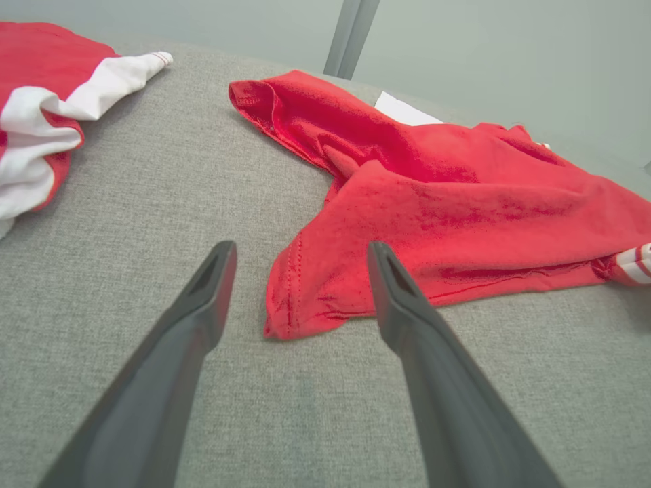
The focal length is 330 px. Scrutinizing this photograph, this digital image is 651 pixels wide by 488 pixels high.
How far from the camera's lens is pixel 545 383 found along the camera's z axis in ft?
0.632

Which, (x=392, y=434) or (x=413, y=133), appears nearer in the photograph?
(x=392, y=434)

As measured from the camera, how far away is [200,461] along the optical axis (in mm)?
123

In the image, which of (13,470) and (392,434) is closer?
(13,470)

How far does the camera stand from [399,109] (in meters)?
0.352

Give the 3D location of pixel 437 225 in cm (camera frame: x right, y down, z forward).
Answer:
(6.3, -1.1, 19.5)

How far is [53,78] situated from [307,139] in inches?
6.50

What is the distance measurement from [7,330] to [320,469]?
140 millimetres

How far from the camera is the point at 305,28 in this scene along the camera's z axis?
2.097 ft

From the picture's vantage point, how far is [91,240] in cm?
15.3

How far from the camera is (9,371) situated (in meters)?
0.114

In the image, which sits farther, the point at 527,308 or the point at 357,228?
the point at 527,308

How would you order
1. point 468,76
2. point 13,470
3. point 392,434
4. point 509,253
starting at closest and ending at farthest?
point 13,470 → point 392,434 → point 509,253 → point 468,76

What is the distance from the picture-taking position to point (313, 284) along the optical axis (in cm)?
16.1

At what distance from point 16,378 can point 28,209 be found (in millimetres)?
74

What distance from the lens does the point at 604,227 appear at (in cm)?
25.5

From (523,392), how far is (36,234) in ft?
0.855

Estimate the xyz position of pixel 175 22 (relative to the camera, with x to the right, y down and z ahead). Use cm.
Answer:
(-27.5, -41.2, 56.8)

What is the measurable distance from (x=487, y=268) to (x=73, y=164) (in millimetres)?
251

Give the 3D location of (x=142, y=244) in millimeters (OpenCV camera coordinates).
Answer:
(-93, 0, 161)

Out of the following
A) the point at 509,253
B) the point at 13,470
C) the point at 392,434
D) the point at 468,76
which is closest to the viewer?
the point at 13,470

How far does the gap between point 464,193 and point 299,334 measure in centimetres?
12.4

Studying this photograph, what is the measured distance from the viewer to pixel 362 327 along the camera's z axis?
176mm
